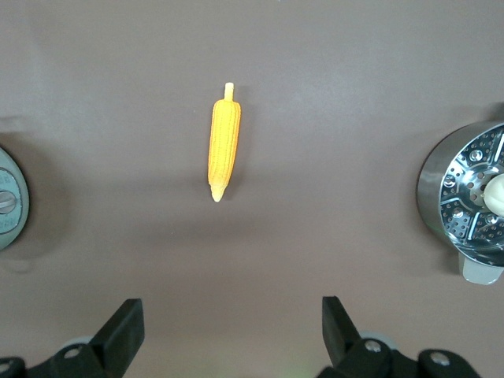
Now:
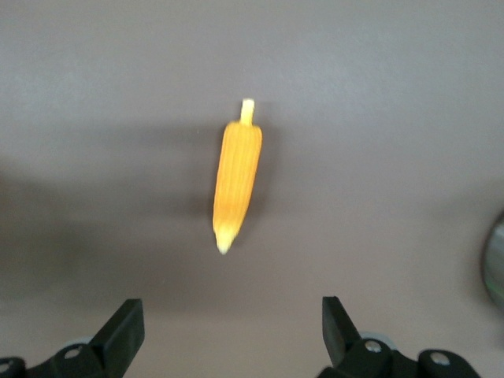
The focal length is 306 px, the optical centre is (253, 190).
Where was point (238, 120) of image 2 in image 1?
[222, 99]
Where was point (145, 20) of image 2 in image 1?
[154, 33]
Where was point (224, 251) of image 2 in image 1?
[217, 199]
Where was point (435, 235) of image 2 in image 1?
[378, 180]
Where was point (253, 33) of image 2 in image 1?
[231, 37]
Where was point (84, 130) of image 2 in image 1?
[110, 115]
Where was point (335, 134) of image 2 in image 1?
[295, 106]
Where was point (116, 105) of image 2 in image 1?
[134, 95]
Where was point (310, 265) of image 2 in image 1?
[285, 210]
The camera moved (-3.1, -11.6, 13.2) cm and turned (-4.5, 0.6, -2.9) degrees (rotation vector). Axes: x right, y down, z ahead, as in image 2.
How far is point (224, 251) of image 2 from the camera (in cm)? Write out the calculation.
Same point in image 1: (217, 199)
Lens distortion: small
Corrected for the turn = (217, 199) rotated by (4.5, -0.6, 2.9) degrees = (214, 173)
Shift in y = 173 − 251 = -78 px
Pixels from centre = 173 − 190 = -17 px
Depth = (focal length × move down − pixels from centre × move ahead) ÷ shift = (306 × (-11.6) − (-17) × 13.2) ÷ (-78) = (-3549.6 − (-224.4)) ÷ (-78) = -3325.2 ÷ (-78) = 42.6 cm
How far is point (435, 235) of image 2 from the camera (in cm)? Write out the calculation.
Same point in image 1: (378, 180)
Lens distortion: small
Corrected for the turn = (378, 180) rotated by (4.5, -0.6, 2.9) degrees = (376, 162)
Shift in y = 162 − 235 = -73 px
Pixels from centre = 162 − 190 = -28 px
Depth = (focal length × move down − pixels from centre × move ahead) ÷ shift = (306 × (-11.6) − (-28) × 13.2) ÷ (-73) = (-3549.6 − (-369.6)) ÷ (-73) = -3180 ÷ (-73) = 43.6 cm
